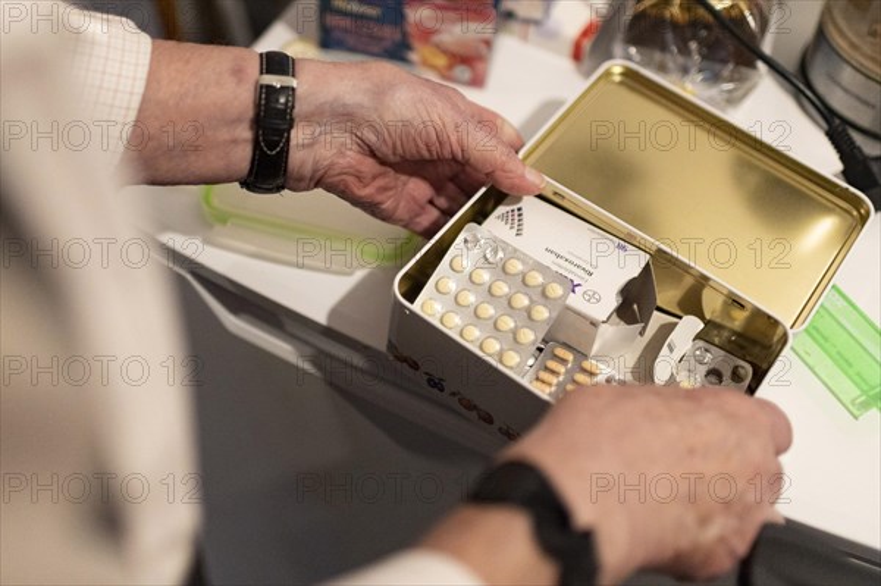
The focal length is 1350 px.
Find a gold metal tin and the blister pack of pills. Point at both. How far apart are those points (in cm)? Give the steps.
Gold metal tin: at (671, 212), depth ≈ 62.6 cm
Blister pack of pills: at (494, 297), depth ≈ 59.8 cm
Difference in the image plane ≈ 9.2 cm
Depth difference = 62.6 - 59.8 = 2.8 cm
Straight-line distance = sqrt(difference in the image plane^2 + depth difference^2) = sqrt(9.2^2 + 2.8^2) = 9.6 cm
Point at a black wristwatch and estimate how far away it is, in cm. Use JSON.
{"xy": [272, 124], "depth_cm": 63.4}
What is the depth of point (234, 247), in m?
0.672
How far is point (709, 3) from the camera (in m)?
0.699
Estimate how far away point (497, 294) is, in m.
0.597
